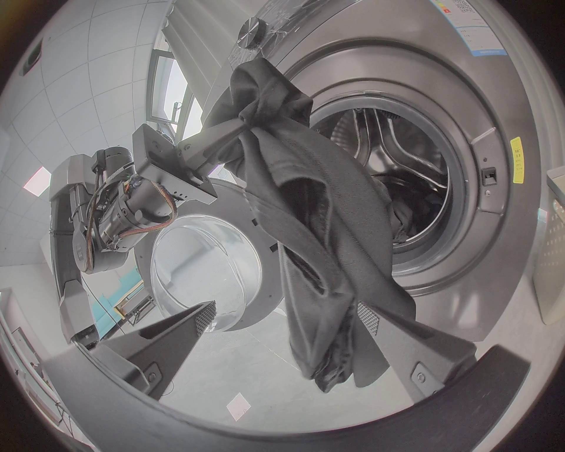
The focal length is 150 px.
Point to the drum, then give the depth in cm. x=377, y=146, 37.4 centimeters
